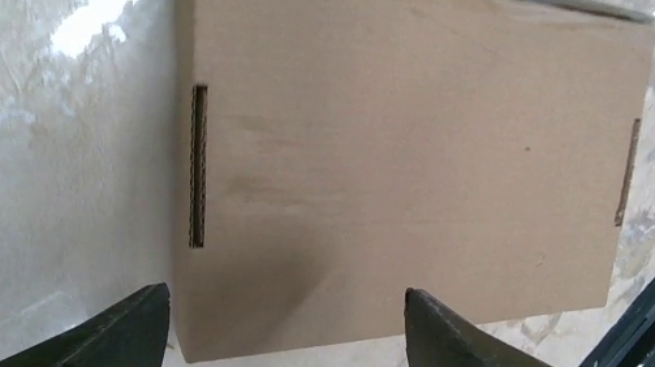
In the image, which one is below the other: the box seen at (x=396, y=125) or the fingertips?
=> The fingertips appear below the box seen at (x=396, y=125) in the image.
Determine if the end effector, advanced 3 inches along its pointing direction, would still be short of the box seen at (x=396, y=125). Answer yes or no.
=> no
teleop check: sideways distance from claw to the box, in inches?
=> 1.5 inches to the right, roughly.
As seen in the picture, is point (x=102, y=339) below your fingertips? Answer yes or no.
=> Yes.
